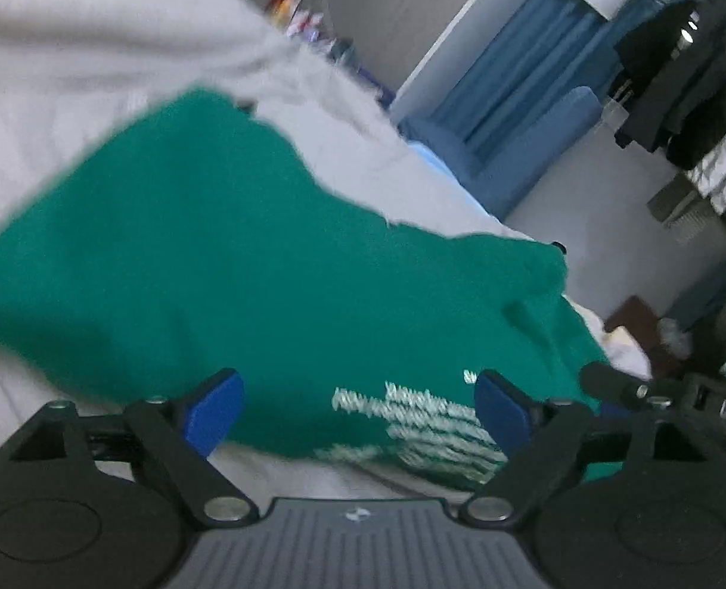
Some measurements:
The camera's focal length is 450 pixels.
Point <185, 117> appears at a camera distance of 0.32 m.
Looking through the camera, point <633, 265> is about 2.00 m away.
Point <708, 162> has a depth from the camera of 1.16 m.
